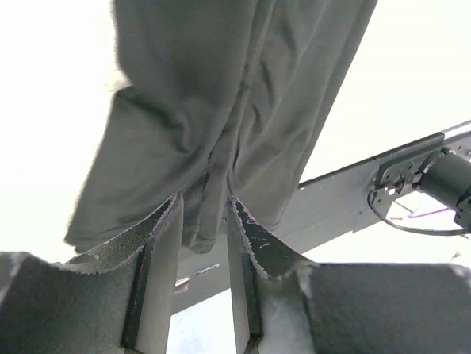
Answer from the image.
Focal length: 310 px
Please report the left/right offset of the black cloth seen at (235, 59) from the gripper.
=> right by 1.7cm
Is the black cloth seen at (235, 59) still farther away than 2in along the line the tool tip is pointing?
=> yes
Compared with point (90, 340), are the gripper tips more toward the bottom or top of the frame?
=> top
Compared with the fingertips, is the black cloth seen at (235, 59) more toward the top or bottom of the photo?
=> top
